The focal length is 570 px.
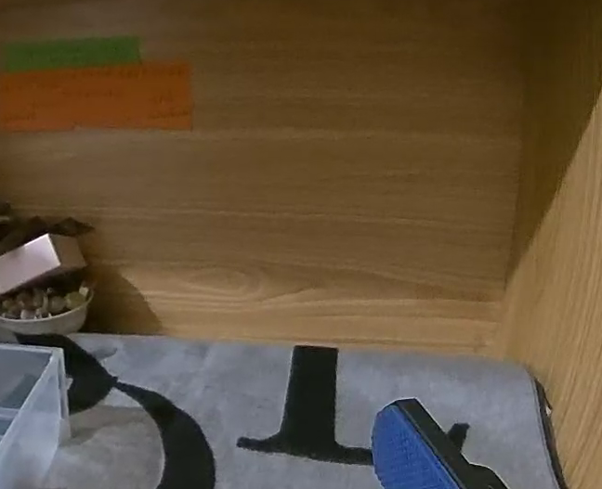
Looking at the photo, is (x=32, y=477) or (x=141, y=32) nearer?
(x=32, y=477)

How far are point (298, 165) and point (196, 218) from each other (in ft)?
0.368

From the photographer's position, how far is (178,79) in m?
0.511

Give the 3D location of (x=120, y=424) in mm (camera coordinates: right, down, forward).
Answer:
(-133, 139, 409)

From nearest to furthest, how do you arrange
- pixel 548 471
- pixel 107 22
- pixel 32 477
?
pixel 32 477
pixel 548 471
pixel 107 22

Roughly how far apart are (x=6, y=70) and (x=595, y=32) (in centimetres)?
53.2

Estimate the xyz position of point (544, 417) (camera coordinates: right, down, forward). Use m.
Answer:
(0.199, 0.129, 0.409)

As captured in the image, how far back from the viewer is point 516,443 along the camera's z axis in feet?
1.316

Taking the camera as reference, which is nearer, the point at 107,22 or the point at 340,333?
the point at 107,22

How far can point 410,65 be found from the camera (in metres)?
0.504

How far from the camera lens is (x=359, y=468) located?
15.30 inches

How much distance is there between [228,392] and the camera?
463 mm

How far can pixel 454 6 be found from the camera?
48.4cm

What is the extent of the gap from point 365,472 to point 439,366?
14.5 centimetres

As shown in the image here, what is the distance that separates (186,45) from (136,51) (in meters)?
0.049

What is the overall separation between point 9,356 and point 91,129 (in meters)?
0.257

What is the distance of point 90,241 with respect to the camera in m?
0.562

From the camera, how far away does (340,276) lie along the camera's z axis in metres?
0.568

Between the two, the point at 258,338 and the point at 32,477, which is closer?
the point at 32,477

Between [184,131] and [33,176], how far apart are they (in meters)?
0.168

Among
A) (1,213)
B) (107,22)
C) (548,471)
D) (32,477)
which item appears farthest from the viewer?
(1,213)

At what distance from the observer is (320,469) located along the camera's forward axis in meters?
0.385

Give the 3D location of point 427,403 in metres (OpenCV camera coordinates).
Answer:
(0.109, 0.127, 0.455)
